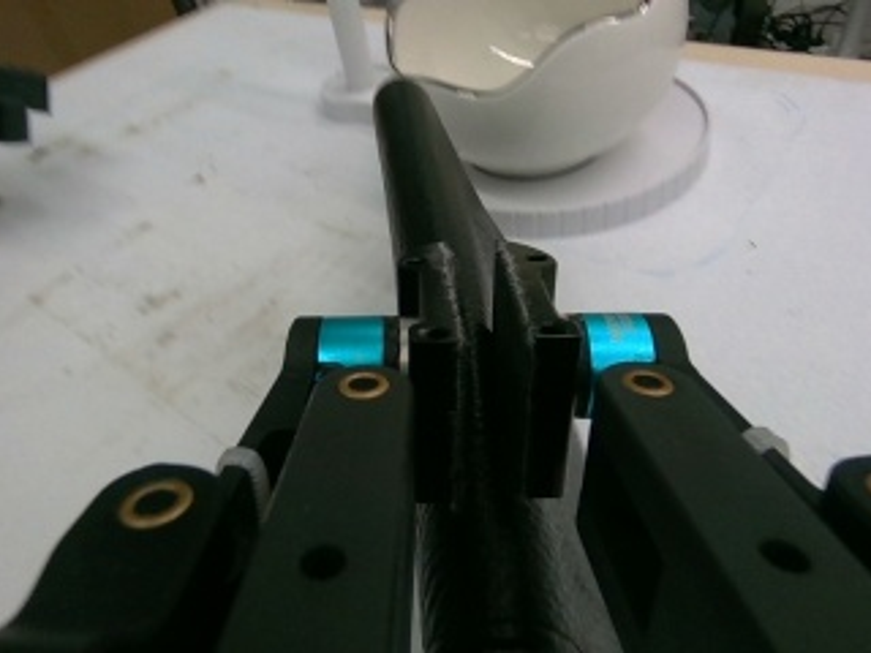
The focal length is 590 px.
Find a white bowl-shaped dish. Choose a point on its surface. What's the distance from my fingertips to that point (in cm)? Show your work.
Where the fingertips would meet: at (471, 360), depth ~ 11.2 cm
White bowl-shaped dish: at (543, 74), depth ~ 22.4 cm
Ahead = object depth - fingertip depth = 22.4 - 11.2 = 11.2 cm
Right of the fingertips ~ 3.6 cm
Down from the fingertips ~ -10.2 cm
Distance = sqrt(ahead**2 + right**2 + down**2) = sqrt(11.2**2 + 3.6**2 + (-10.2)**2) = 15.6 cm
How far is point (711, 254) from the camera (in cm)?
25.2
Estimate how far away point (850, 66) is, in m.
0.35
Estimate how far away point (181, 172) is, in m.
0.39
